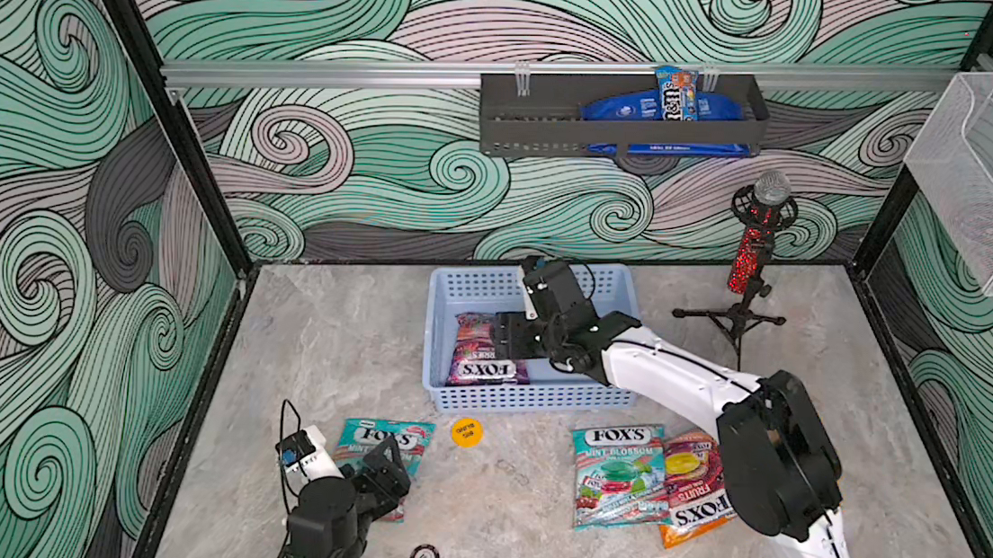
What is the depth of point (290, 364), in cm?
109.2
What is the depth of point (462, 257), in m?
1.265
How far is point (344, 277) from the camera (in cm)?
122.6
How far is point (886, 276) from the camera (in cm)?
121.9
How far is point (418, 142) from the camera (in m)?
1.087
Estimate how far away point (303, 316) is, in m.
1.161
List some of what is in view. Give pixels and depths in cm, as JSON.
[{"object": "red microphone on tripod", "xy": [761, 209], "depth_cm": 97.7}, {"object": "small snack packet in shelf", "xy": [678, 86], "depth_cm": 92.7}, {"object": "blue package in shelf", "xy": [635, 105], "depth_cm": 94.9}]
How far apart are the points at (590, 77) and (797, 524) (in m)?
0.679
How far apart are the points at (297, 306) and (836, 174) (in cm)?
97.7
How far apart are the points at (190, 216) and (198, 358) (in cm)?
24.2
